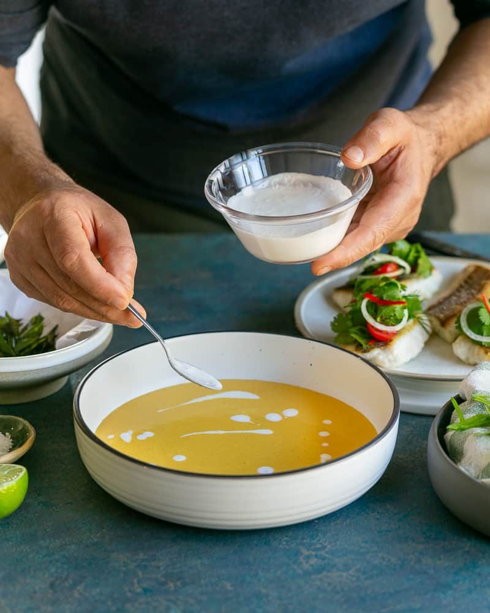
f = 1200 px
**How long do you think the large white bowl at <238, 489> is? No need to be exact. Don't use digits.**
twenty centimetres

**Grasp planning: width of the small glass bowl at <287, 227>? No need to be exact. Don't use digits.**
eleven centimetres

**How far from the camera would you say the large white bowl at <238, 489> is? No need to be exact. Don't use digits.**
seventy centimetres

